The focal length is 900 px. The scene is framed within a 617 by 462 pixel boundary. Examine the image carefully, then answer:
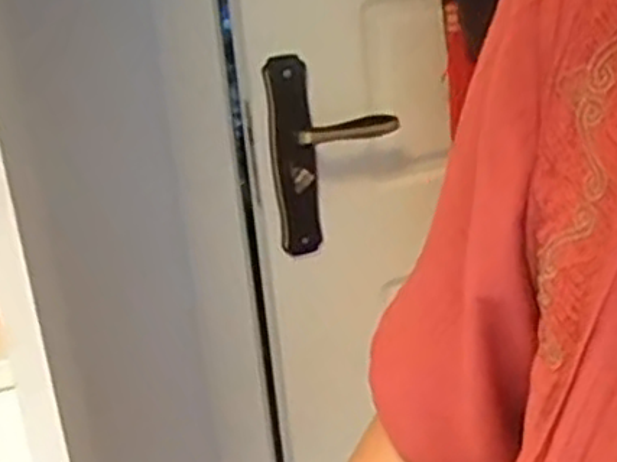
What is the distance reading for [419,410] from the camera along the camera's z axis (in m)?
0.396

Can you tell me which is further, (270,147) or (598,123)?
(270,147)

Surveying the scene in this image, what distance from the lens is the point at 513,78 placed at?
281mm

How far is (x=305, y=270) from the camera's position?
3.465 feet

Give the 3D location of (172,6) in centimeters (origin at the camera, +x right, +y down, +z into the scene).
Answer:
(-16.9, -27.9, 113.3)

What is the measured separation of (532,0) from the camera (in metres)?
0.272

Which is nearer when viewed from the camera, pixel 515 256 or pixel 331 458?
pixel 515 256

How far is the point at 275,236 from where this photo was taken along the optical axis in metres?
1.041

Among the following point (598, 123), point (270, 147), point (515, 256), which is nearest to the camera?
point (598, 123)

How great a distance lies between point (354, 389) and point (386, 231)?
8.08 inches

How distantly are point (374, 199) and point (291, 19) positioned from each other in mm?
229

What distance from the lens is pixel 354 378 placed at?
44.28 inches

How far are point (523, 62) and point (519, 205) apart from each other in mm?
45

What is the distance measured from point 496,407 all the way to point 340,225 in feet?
2.363

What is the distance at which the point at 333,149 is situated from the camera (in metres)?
1.007

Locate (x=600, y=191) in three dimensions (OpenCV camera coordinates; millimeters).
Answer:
(87, -12, 266)

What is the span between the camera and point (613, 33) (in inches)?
10.06

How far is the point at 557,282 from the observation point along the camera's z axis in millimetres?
282

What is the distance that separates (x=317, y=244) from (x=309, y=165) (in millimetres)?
100

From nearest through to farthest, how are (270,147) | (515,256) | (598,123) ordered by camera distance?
(598,123) → (515,256) → (270,147)

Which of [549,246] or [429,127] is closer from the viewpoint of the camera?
[549,246]

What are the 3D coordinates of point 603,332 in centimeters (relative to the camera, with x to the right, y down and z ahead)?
(8.5, 2.9, 25.4)

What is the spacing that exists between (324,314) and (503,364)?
0.762m
